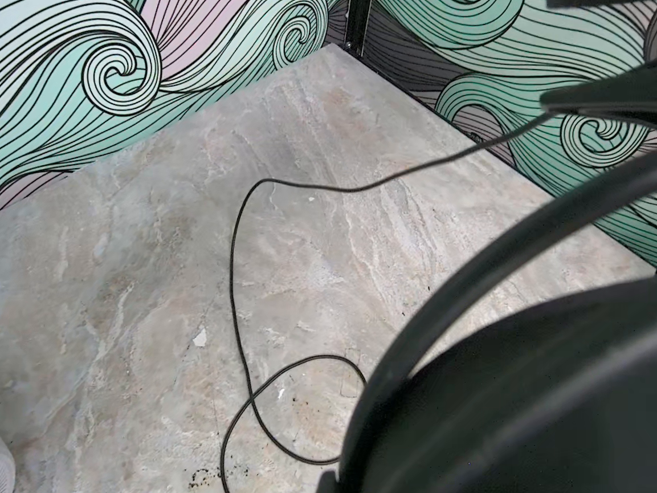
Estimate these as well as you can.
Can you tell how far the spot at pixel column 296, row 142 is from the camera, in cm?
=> 65.0
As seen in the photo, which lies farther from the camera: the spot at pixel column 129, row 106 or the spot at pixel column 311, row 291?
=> spot at pixel column 129, row 106
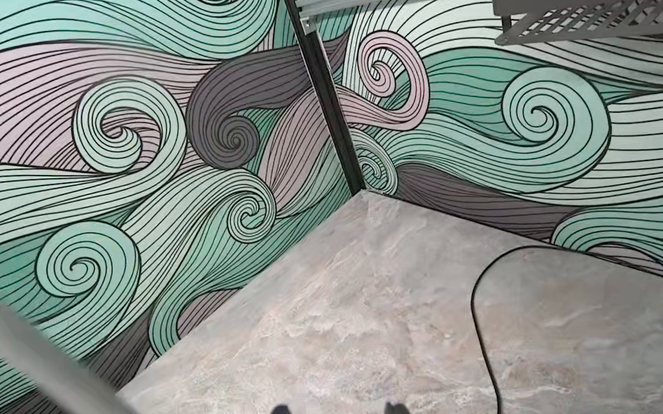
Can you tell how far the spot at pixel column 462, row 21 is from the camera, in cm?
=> 55.1
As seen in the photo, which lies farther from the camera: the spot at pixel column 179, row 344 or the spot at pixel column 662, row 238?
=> spot at pixel column 179, row 344
